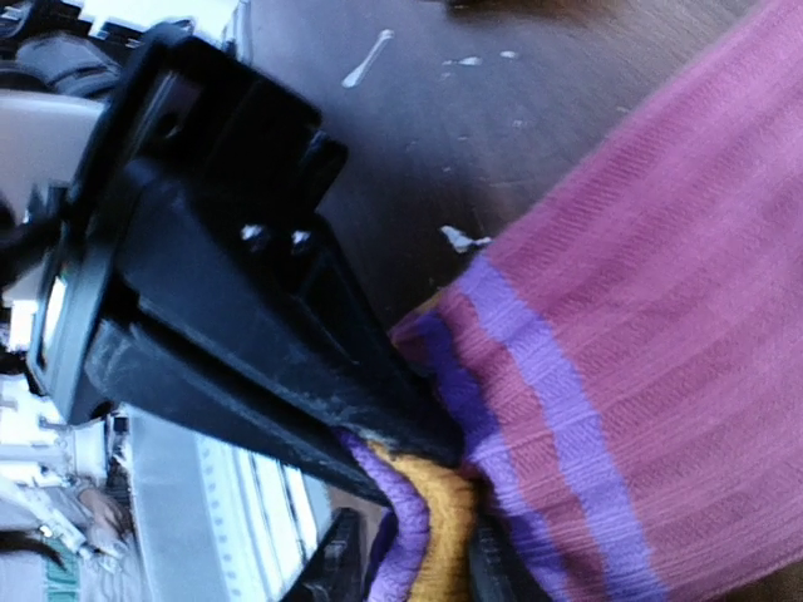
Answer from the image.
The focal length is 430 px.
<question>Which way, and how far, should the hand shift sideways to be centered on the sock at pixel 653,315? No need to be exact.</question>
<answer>4 cm right</answer>
